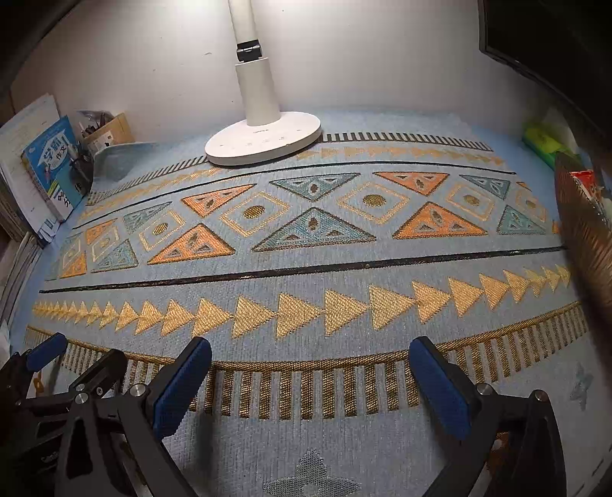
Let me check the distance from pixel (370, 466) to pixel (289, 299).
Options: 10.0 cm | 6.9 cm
10.0 cm
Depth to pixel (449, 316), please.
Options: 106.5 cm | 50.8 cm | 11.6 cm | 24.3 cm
11.6 cm
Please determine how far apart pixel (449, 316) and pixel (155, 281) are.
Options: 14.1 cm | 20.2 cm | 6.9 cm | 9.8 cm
20.2 cm
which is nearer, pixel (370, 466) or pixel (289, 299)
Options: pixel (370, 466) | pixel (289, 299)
pixel (370, 466)
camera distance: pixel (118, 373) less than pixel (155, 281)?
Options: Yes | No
Yes
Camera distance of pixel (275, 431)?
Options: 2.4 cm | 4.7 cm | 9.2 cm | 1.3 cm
9.2 cm
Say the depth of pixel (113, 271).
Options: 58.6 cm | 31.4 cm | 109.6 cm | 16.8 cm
16.8 cm
